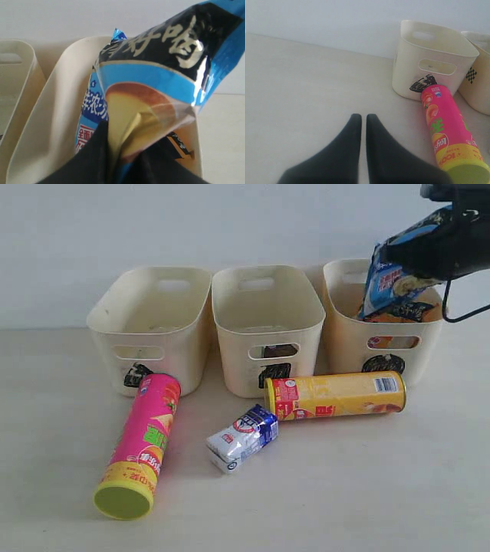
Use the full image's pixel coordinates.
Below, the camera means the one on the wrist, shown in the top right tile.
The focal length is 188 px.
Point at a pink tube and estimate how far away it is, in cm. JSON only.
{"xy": [446, 134], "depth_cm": 31.2}
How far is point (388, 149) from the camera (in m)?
0.072
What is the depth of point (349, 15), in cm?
61.0
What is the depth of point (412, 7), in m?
0.579
